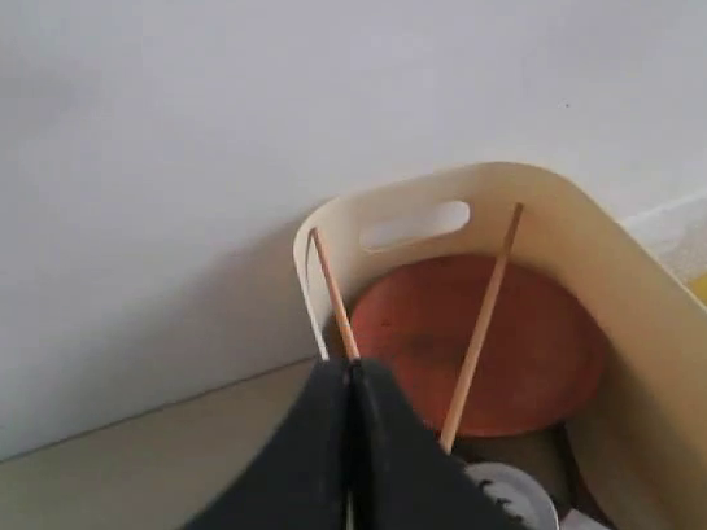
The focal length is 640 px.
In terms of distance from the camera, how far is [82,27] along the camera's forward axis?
0.28m

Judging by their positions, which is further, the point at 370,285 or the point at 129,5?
the point at 370,285

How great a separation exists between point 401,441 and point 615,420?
14.22 inches

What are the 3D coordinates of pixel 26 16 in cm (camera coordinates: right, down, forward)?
(-14.0, -10.7, 27.1)

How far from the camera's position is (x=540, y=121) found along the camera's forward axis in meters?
0.41

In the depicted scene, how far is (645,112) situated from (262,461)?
431 millimetres

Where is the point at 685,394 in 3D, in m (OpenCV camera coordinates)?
(0.171, 0.066, 0.337)

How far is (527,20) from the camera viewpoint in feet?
1.17

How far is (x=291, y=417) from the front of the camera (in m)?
0.09

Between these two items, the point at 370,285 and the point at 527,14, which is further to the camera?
the point at 370,285

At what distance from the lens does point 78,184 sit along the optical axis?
330mm

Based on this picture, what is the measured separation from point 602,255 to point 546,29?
137mm

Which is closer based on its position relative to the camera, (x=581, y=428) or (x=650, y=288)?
(x=650, y=288)

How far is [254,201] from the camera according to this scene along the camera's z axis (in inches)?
14.73

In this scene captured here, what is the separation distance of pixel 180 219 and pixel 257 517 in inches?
12.35

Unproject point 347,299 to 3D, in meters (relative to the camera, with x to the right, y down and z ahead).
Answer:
(-0.005, 0.024, 0.443)

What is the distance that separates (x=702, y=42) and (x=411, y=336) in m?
0.27

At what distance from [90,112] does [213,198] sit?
82mm

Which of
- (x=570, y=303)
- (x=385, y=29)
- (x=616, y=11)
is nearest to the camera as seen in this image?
(x=385, y=29)

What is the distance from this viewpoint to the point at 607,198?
0.48 meters

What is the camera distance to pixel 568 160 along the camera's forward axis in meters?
0.44

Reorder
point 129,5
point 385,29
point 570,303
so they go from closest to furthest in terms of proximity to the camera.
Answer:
point 129,5 < point 385,29 < point 570,303

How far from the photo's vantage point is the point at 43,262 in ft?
1.17
